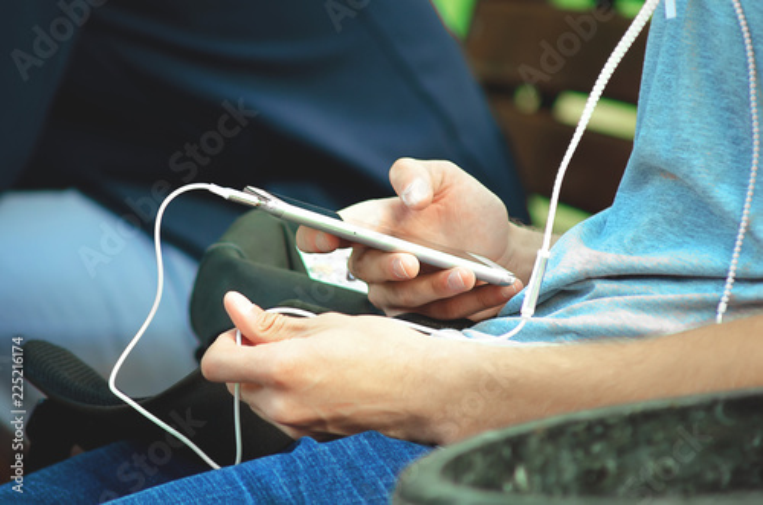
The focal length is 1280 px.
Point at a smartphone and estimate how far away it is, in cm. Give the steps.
Location: (370, 235)
Opposite edges: (235, 192), (513, 281)
Size in pixels = sqrt((513 - 235)^2 + (281 - 192)^2) = 292 px
Actual size: about 14.0 cm
Distance = focal length * actual size / size in pixels = 1280 * 14.0 / 292 = 61.4 cm
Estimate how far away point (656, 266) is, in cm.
58.0
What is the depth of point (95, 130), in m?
0.907
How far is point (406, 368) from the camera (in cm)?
56.2
